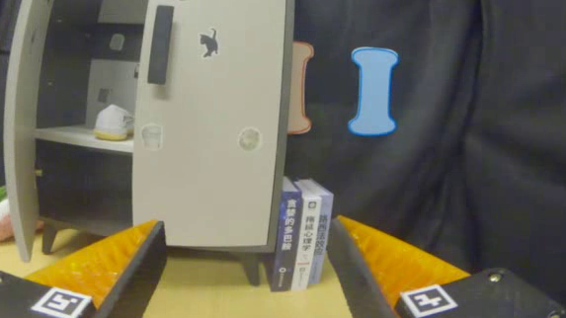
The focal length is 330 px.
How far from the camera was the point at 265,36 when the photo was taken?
1.738 ft

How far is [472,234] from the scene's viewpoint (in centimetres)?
103.0

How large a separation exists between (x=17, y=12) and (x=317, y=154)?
1.326 m

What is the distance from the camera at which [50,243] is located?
0.590 m

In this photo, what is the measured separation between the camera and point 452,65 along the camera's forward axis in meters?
0.968

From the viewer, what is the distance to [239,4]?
497 millimetres

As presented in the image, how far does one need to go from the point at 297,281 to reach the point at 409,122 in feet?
2.244

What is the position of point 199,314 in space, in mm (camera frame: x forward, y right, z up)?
(574, -156, -377)

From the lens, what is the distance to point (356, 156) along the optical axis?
41.41 inches

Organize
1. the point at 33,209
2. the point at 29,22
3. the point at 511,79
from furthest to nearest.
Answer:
the point at 511,79 > the point at 33,209 > the point at 29,22

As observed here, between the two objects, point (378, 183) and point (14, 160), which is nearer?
point (14, 160)

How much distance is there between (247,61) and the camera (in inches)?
20.75

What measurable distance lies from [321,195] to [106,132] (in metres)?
0.469

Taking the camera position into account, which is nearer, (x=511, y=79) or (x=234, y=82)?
(x=234, y=82)

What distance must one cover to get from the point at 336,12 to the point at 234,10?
564 mm

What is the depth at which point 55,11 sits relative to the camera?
1.626ft

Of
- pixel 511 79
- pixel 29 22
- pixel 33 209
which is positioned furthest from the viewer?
pixel 511 79

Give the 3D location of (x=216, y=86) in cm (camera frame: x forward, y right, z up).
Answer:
(51.4, -11.2, 13.8)

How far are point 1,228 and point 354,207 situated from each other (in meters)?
1.121

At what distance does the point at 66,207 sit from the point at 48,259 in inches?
6.46

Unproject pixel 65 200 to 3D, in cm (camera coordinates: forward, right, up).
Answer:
(66.6, -53.5, -15.2)

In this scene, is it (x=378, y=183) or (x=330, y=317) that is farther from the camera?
(x=378, y=183)

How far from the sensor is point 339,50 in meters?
0.952
